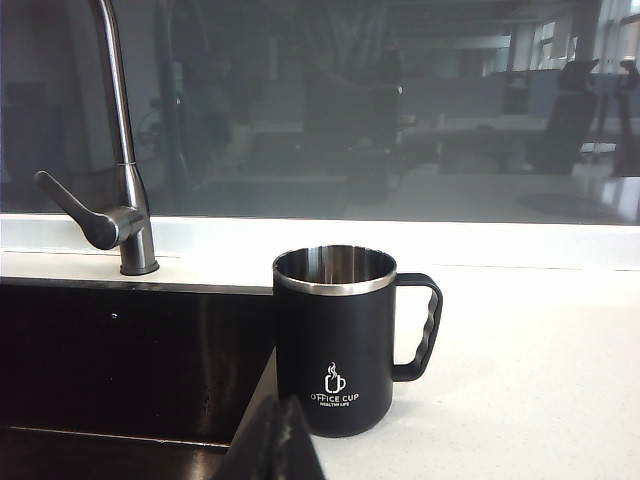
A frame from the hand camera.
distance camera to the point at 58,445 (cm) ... 56
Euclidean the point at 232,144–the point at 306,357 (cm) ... 42
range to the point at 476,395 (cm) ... 34
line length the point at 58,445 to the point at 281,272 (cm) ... 45
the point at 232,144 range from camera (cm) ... 63
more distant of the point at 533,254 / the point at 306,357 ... point at 533,254
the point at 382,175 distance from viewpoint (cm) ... 62
